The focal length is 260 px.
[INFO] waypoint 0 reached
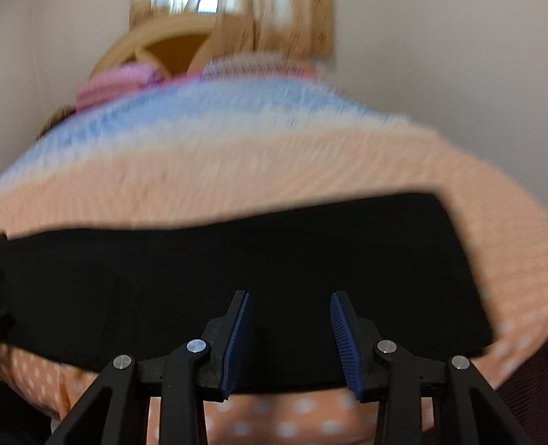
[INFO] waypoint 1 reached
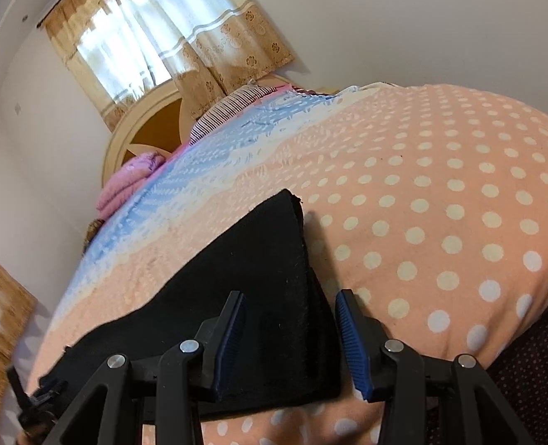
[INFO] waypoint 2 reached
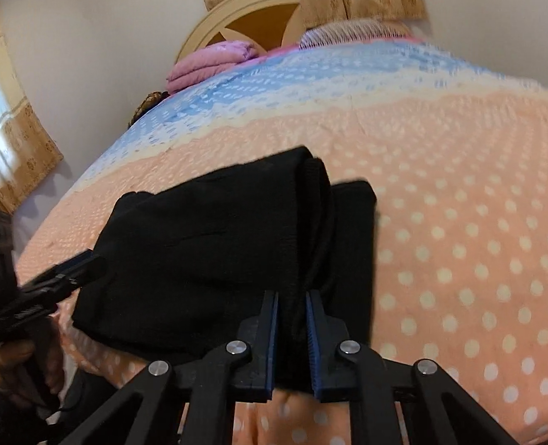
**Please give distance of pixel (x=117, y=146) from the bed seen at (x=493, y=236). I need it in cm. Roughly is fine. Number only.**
114

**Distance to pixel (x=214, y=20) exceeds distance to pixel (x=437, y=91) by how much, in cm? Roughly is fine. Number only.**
106

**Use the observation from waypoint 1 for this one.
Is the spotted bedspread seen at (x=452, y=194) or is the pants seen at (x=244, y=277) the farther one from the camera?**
pants

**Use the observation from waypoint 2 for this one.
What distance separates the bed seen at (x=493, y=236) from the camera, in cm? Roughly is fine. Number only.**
12

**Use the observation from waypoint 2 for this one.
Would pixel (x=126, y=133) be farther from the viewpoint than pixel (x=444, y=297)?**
yes

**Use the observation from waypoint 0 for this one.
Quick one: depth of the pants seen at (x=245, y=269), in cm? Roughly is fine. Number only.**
19

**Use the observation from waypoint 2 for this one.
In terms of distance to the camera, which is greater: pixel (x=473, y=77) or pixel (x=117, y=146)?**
pixel (x=117, y=146)

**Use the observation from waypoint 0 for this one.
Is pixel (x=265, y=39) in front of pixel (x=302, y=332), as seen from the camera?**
no

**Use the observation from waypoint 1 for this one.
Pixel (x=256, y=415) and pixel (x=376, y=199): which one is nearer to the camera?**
pixel (x=256, y=415)

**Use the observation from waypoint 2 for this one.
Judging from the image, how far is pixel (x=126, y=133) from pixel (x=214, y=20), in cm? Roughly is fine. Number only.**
112

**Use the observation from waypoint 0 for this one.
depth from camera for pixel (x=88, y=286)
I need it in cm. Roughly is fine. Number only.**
18

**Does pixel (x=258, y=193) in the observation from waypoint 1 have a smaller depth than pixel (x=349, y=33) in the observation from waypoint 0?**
yes

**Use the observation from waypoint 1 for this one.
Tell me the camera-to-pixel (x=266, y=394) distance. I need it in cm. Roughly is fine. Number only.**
10

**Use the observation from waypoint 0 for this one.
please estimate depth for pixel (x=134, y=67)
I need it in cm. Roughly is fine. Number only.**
125

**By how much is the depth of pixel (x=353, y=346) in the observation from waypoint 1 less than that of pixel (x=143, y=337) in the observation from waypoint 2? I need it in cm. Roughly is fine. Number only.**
8

